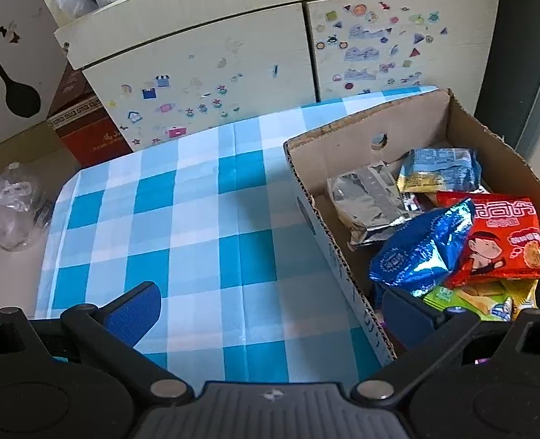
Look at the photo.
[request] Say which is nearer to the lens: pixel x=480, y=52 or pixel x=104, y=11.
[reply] pixel x=104, y=11
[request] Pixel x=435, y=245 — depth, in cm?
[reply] around 20.8 cm
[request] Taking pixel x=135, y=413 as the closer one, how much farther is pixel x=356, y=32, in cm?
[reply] around 29.7 cm
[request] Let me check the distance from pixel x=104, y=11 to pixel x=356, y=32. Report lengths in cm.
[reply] around 27.7 cm
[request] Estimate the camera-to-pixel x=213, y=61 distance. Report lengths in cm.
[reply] around 36.4 cm
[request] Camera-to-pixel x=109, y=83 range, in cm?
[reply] around 36.0 cm
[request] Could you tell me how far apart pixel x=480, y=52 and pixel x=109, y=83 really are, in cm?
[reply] around 48.3 cm
